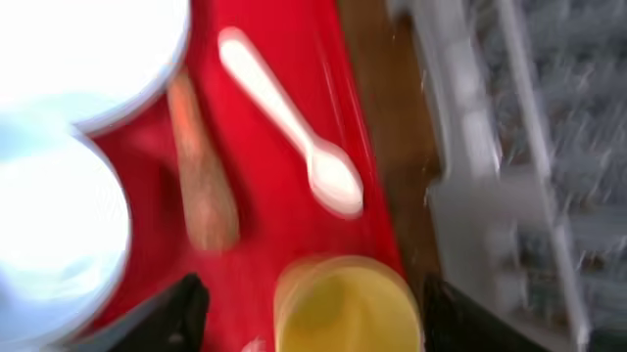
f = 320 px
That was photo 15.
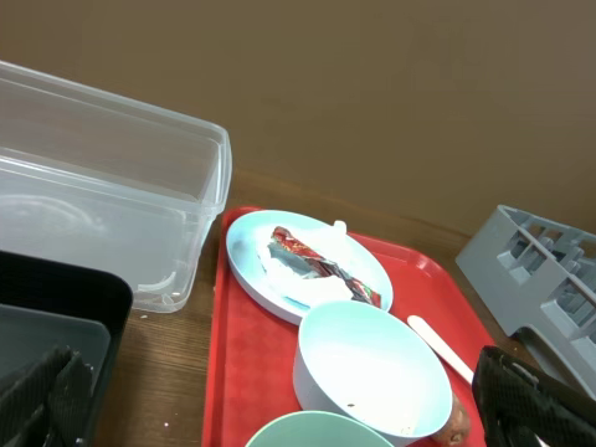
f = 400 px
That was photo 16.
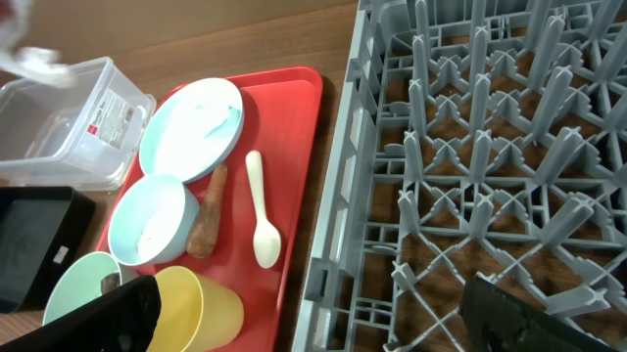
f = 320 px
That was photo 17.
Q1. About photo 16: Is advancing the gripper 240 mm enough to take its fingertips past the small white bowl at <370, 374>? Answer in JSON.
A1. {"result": true}

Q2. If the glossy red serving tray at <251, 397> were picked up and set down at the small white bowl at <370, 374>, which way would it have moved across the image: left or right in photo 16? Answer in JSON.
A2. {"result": "right"}

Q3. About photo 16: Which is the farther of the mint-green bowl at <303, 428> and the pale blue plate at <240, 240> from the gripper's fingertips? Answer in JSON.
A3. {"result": "pale blue plate"}

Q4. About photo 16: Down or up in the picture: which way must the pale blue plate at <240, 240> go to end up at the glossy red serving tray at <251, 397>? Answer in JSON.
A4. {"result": "down"}

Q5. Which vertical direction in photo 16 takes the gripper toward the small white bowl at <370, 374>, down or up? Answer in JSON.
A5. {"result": "down"}

